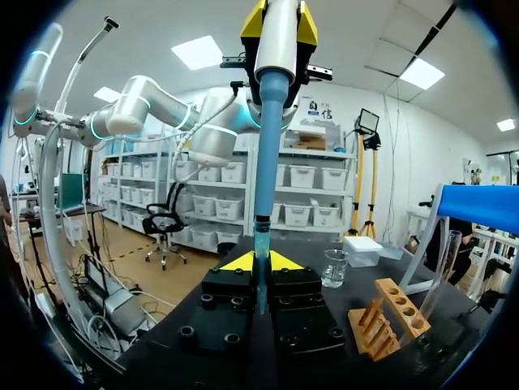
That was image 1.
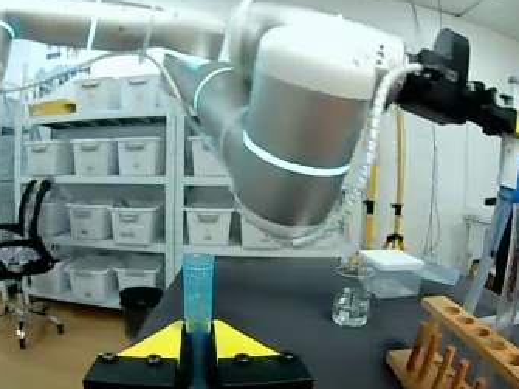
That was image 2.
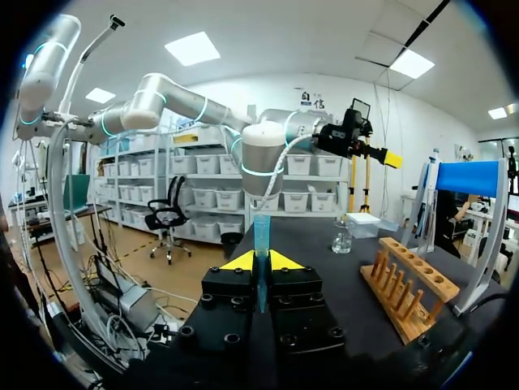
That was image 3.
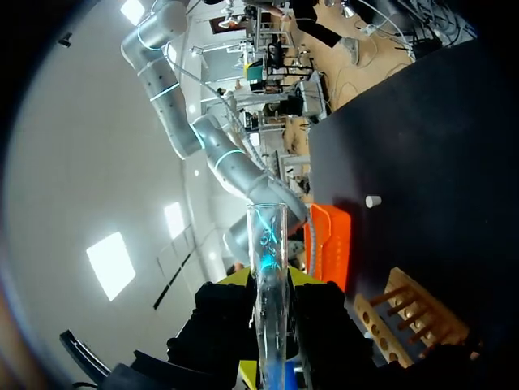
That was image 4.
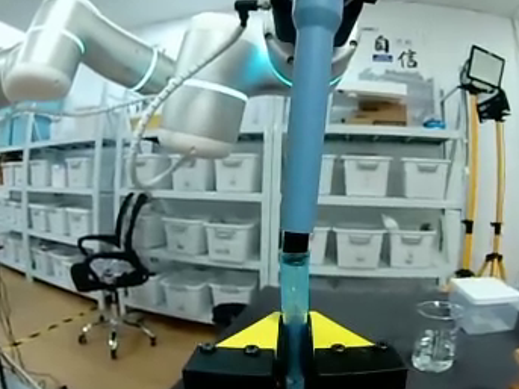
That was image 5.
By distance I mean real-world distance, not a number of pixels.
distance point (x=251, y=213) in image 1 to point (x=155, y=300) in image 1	1.36 meters
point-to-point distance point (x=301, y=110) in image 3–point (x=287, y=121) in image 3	2.22 meters
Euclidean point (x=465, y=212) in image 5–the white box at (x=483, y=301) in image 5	1.43 meters
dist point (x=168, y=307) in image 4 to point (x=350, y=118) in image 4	3.02 meters
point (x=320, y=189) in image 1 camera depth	1.78 meters
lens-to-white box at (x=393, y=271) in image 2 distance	0.57 meters
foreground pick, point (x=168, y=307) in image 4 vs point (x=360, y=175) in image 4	point (x=360, y=175) in image 4
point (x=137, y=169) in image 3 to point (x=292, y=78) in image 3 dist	2.88 meters
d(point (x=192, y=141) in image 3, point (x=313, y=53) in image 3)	2.06 meters
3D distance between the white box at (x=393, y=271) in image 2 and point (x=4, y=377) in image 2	1.67 meters
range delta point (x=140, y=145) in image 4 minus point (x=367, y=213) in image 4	1.61 meters
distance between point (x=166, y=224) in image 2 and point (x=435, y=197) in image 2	2.17 meters
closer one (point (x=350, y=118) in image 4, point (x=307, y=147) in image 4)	point (x=350, y=118) in image 4
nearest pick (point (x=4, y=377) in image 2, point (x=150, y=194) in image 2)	point (x=4, y=377) in image 2
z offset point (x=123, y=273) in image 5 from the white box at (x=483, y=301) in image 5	1.33 meters
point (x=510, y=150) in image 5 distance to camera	1.91 meters
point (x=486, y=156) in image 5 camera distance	1.95 meters
